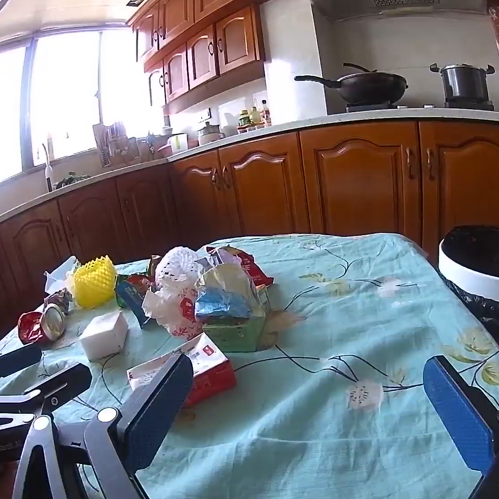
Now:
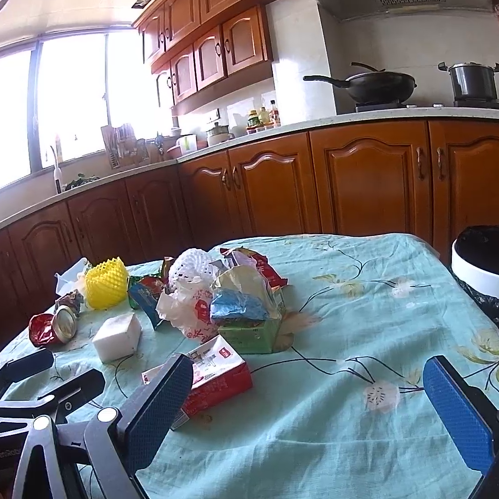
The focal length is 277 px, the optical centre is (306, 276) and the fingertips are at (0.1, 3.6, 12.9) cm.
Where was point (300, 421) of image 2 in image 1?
[282, 419]
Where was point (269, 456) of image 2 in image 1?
[250, 453]
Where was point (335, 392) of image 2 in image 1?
[318, 390]
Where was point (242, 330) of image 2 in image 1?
[226, 328]
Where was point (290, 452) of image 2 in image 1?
[271, 449]
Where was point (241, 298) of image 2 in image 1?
[225, 296]
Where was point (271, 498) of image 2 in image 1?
[252, 496]
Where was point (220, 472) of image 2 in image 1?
[202, 469]
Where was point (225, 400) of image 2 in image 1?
[208, 397]
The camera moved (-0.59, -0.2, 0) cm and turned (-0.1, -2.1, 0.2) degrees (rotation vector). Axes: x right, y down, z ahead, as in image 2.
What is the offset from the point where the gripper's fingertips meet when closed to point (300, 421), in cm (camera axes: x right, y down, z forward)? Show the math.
Same point in image 1: (282, 419)
Lens distortion: too large to triangulate
Depth ≈ 17.0 cm
Right of the camera ≈ -0.4 cm
Down from the camera ≈ 9.9 cm
From the fingertips = (right, down, depth) - fingertips = (-0.4, 9.9, 17.0) - (0.1, 3.6, 12.9) = (-0.5, 6.3, 4.1) cm
Is that point where the fingertips would close? no
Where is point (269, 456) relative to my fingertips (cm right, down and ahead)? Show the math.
Same point in image 1: (250, 453)
Lens distortion: too large to triangulate
Depth ≈ 14.5 cm
Right of the camera ≈ -2.3 cm
Down from the camera ≈ 11.2 cm
From the fingertips = (right, down, depth) - fingertips = (-2.3, 11.2, 14.5) - (0.1, 3.6, 12.9) = (-2.4, 7.6, 1.6) cm
Is that point where the fingertips would close? no
